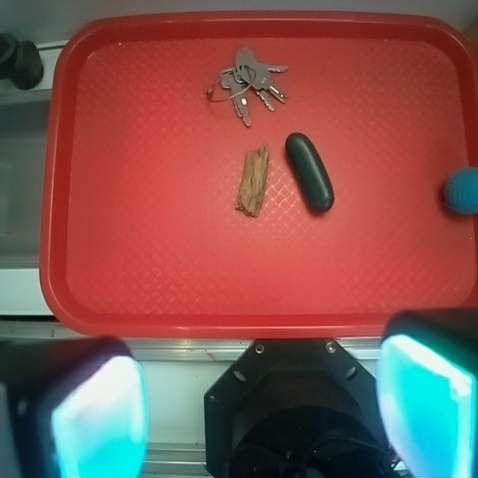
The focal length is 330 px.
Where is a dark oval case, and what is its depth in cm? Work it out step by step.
Location: (309, 171)
Opposite edges: (294, 134), (326, 211)
Size in pixels = √((326 - 294)² + (211 - 134)²) = 83 px
True size ≈ 7.1 cm
Depth = focal length × true size / size in pixels = 330 × 7.1 / 83 = 28.2 cm
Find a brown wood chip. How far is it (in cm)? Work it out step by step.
Location: (252, 181)
Opposite edges: (247, 215), (261, 146)
Size in pixels = √((261 - 247)² + (215 - 146)²) = 70 px
True size ≈ 6.2 cm
Depth = focal length × true size / size in pixels = 330 × 6.2 / 70 = 29.2 cm
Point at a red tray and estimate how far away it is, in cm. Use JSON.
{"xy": [260, 300], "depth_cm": 28.4}
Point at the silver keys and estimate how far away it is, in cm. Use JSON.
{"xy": [250, 79], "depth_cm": 29.7}
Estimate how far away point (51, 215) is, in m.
0.278
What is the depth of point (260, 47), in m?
0.308
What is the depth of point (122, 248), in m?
0.287
